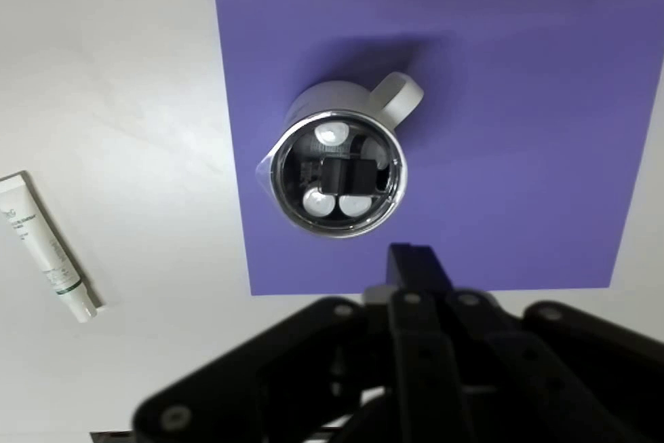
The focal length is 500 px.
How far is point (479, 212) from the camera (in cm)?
43.7
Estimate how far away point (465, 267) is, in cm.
46.3
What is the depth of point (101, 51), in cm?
37.9
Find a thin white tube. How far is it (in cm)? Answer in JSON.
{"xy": [41, 243], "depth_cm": 43.5}
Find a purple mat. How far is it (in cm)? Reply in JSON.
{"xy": [531, 131], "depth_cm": 40.4}
